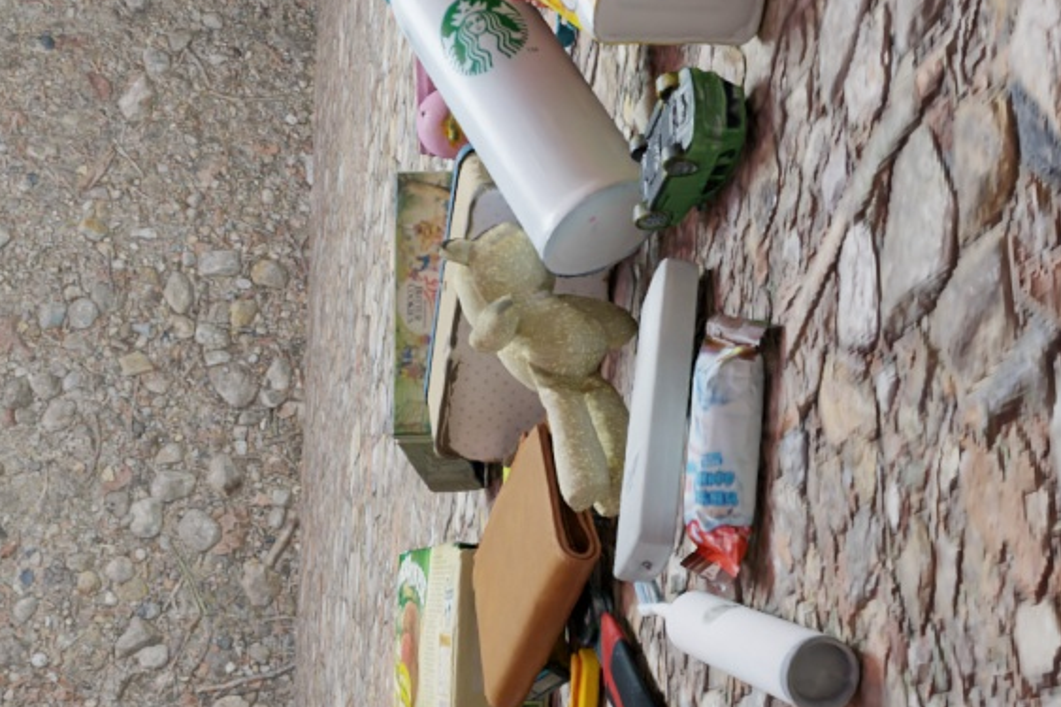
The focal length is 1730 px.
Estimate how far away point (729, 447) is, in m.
0.663
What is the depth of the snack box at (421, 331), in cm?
117.5
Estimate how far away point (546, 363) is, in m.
0.797
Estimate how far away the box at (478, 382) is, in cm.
93.4
